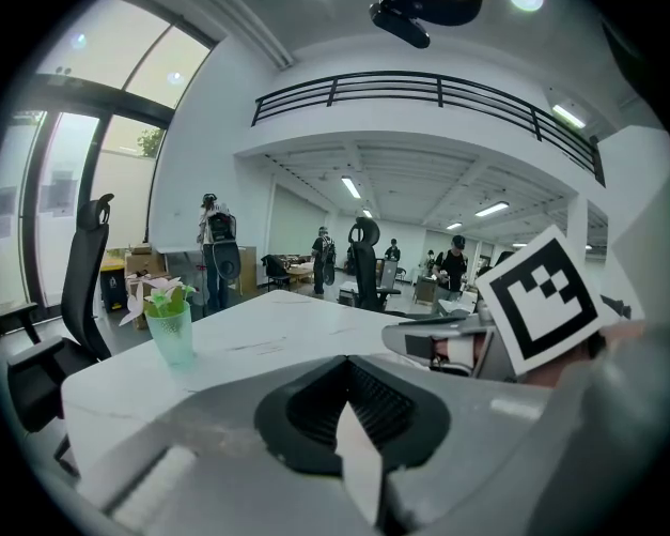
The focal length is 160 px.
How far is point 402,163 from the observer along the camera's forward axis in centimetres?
235.0

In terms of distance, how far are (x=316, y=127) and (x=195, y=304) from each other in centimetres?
277.4

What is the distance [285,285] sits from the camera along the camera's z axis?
3587 mm

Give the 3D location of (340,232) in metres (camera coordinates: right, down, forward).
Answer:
(0.172, -1.154, 5.197)

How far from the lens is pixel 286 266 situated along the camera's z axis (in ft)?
12.676

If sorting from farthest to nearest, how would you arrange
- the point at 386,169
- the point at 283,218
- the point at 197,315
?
the point at 283,218
the point at 386,169
the point at 197,315

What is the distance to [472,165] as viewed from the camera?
66.11 inches

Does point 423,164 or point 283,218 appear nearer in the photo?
point 423,164

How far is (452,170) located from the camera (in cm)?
207.9

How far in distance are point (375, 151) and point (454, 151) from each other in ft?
3.843

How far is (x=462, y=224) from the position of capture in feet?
12.867

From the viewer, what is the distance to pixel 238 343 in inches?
13.35

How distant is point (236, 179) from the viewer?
2431 millimetres

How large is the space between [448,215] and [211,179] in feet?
18.180

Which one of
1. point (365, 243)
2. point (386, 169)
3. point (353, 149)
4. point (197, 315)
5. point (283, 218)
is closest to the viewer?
point (365, 243)

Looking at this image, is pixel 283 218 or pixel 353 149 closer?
pixel 353 149

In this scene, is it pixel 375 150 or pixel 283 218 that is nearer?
pixel 375 150

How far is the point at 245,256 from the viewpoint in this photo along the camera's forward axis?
284.3cm

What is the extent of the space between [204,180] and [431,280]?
203.96 inches

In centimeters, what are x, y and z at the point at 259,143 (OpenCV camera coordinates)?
(-116.6, -189.3, 200.8)

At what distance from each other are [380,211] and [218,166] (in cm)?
406.3

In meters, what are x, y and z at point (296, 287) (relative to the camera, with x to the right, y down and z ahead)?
(-0.926, 0.462, 3.813)

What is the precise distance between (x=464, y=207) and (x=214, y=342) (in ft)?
16.208
